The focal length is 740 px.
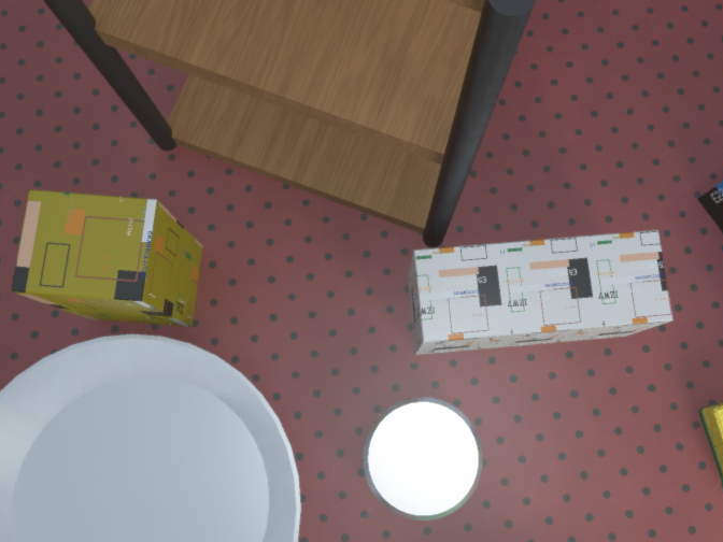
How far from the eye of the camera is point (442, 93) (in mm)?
416

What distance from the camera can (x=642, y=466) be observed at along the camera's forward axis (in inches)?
21.54

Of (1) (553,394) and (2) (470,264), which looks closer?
(2) (470,264)

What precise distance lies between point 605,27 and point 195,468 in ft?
1.598

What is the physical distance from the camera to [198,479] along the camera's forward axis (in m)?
0.548

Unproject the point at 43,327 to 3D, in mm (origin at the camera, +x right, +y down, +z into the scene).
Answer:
(-243, 43, 576)

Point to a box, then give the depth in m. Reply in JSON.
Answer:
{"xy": [108, 258], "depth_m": 0.456}

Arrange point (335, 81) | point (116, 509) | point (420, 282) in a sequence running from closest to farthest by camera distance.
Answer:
1. point (335, 81)
2. point (420, 282)
3. point (116, 509)

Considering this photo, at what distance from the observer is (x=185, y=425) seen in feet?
1.822

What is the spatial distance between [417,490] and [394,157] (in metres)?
0.252

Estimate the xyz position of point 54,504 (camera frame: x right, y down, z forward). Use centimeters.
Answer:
(-22.2, 17.0, 54.6)

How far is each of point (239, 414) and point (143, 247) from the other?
0.526 ft

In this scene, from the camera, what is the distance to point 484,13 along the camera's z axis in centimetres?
25.7

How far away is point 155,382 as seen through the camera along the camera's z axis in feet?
1.844

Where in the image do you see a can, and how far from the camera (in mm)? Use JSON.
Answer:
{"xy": [422, 458], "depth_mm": 517}

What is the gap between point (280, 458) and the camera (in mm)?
522

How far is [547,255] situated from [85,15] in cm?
31.2

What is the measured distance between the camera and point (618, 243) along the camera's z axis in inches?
19.10

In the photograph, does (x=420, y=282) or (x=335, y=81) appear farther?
(x=420, y=282)
